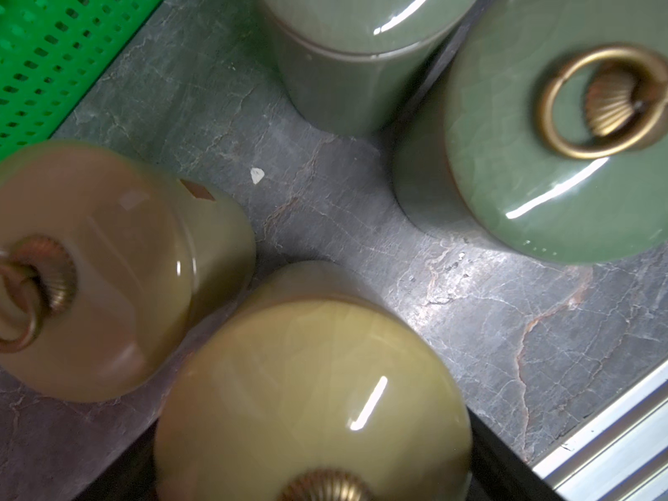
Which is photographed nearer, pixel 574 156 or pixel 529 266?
pixel 574 156

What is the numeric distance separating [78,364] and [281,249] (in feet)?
0.342

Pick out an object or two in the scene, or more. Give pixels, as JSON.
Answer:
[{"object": "yellow-olive tea canister", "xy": [308, 380]}]

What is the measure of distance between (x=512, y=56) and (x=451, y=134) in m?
0.022

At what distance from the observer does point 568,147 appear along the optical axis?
2.81 inches

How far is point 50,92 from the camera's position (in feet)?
0.445

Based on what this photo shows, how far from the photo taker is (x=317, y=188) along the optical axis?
166mm

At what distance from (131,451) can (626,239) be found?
137 mm

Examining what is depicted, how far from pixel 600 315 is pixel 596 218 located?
13.4cm

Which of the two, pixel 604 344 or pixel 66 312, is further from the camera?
pixel 604 344

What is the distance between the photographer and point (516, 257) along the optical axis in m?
0.170

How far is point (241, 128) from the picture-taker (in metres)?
0.163

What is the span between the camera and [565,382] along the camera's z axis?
0.578 ft

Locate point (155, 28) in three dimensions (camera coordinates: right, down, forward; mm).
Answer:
(-106, -123, 157)

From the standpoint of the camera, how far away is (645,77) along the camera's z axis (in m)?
0.068

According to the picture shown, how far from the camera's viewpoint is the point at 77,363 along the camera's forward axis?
82 millimetres

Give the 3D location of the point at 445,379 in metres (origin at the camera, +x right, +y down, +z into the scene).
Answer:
(0.025, 0.027, 0.066)

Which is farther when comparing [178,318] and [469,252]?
[469,252]
